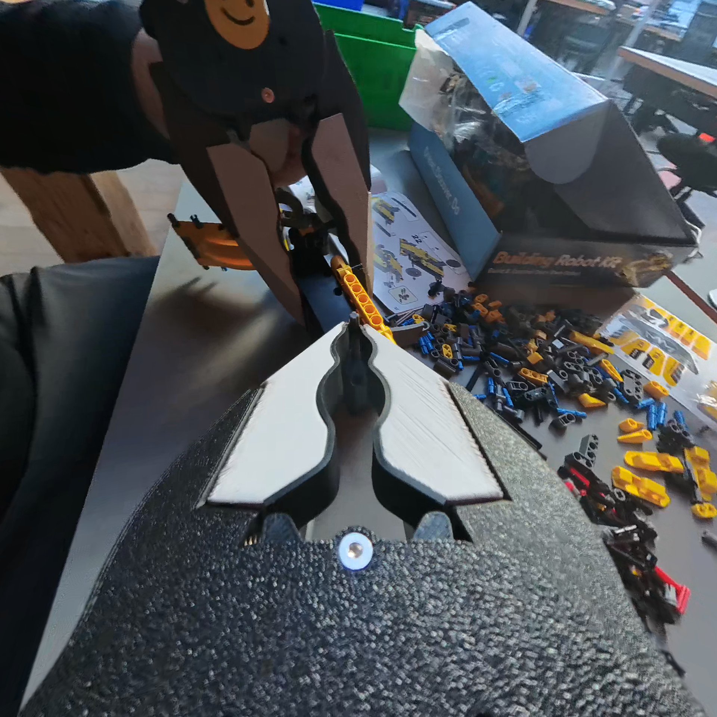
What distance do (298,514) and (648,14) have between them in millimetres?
3867

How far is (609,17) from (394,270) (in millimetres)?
3832

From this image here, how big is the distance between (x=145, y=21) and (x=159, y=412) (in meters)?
0.187

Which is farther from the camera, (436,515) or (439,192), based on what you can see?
(439,192)

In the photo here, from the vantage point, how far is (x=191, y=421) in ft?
0.615

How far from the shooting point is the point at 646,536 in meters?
0.185

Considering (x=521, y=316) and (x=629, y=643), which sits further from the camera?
(x=521, y=316)

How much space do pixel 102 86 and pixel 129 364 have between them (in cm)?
16.8

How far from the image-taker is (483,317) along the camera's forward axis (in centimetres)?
28.0

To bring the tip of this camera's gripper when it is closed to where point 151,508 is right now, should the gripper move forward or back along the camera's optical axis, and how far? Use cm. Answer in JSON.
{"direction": "back", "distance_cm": 9.1}

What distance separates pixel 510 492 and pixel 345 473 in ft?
0.435

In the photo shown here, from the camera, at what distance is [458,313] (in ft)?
0.913

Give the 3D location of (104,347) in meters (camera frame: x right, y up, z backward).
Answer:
(-0.248, 0.010, -0.294)

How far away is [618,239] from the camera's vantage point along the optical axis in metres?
0.288

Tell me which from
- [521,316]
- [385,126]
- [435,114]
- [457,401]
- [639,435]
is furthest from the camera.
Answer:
[385,126]

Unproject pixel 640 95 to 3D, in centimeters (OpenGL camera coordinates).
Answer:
(148.5, 138.7, -158.5)

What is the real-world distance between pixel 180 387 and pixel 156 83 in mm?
158

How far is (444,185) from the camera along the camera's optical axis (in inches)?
14.23

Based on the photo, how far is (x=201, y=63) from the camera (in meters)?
0.131

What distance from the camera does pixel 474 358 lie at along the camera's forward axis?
24.8cm

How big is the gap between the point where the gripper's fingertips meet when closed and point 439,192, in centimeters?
31.2

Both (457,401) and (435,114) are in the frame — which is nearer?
(457,401)

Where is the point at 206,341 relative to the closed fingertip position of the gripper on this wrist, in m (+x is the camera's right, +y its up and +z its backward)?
(-0.112, -0.002, -0.069)

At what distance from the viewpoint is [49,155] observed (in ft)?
0.702

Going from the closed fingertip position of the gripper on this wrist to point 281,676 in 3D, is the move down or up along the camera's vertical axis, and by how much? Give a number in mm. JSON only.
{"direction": "down", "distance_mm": 55}

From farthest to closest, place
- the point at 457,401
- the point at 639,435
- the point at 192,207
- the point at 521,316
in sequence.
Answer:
the point at 192,207 > the point at 521,316 > the point at 639,435 > the point at 457,401

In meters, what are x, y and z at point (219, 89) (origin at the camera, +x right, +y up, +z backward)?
(-0.063, 0.121, -0.135)
